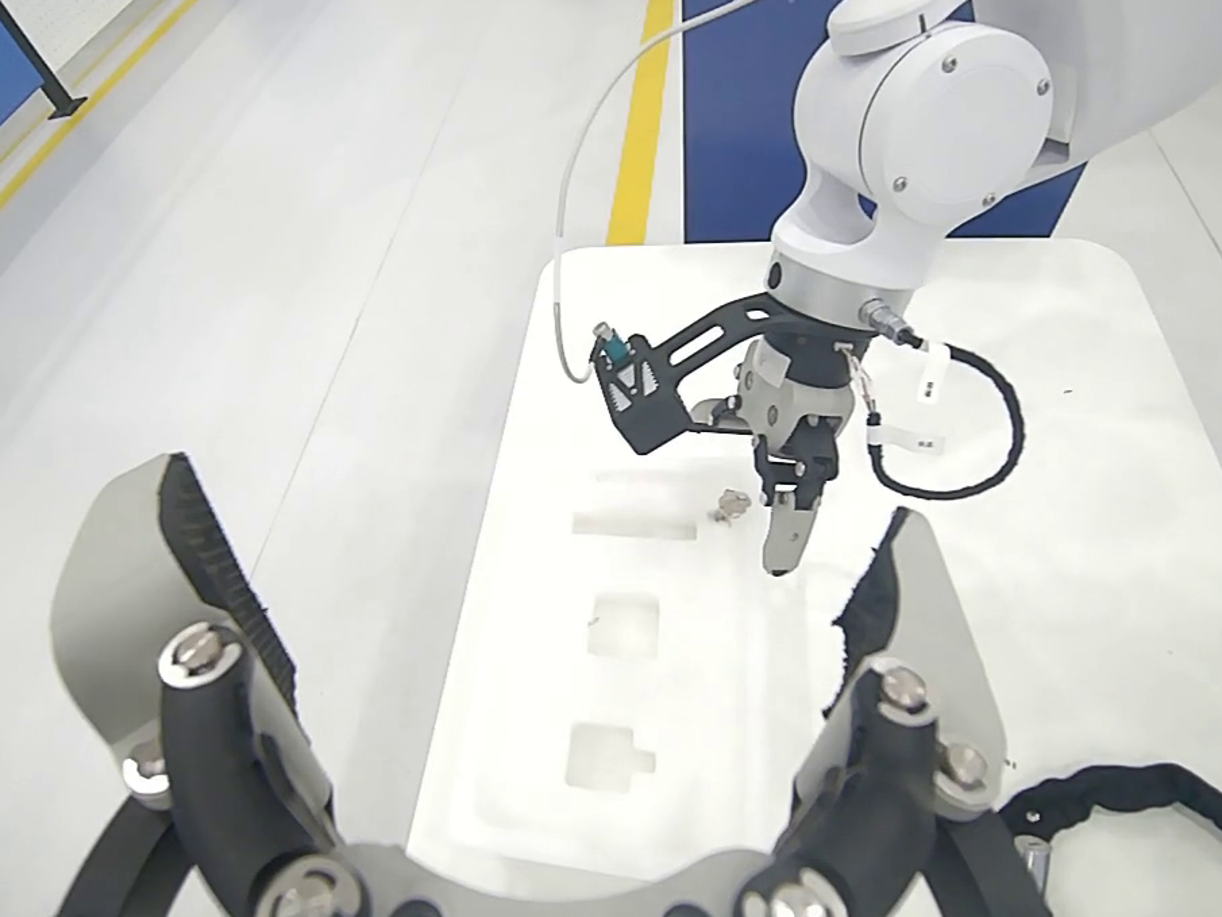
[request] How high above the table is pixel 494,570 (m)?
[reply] Its height is 0.032 m.
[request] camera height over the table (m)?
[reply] The camera is at 0.477 m.
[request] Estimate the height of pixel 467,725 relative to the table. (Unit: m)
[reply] Its height is 0.033 m.
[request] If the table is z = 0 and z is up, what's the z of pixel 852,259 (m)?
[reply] It's 0.266 m up.
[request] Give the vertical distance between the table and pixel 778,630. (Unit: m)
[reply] Its height is 0.000 m.
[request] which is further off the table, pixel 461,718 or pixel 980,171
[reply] Pixel 980,171 is higher.
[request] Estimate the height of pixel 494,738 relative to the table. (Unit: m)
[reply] It's 0.032 m up.
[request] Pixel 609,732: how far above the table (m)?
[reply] Its height is 0.029 m.
